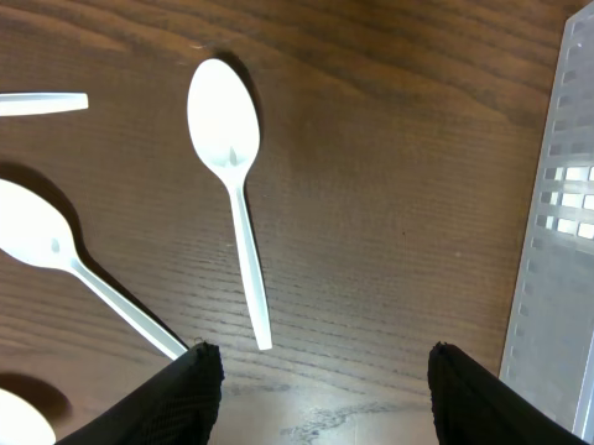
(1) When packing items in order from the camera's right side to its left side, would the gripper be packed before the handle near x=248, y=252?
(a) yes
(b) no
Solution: a
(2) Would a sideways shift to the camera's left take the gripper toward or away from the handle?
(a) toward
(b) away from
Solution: a
